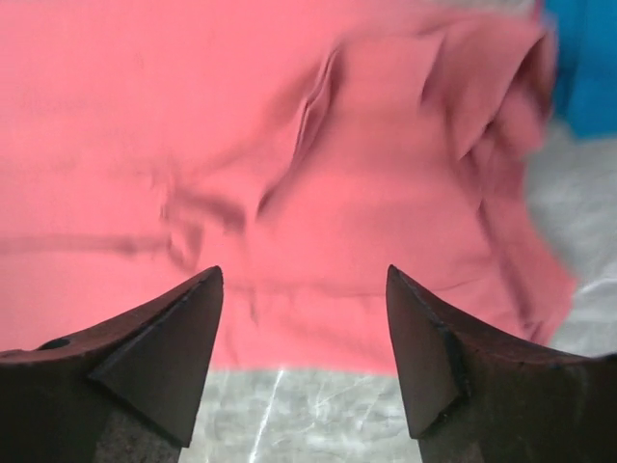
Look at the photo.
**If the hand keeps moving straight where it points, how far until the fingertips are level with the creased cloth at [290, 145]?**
~108 mm.

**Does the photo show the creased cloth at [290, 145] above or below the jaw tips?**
Above.

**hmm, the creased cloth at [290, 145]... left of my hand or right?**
Left.

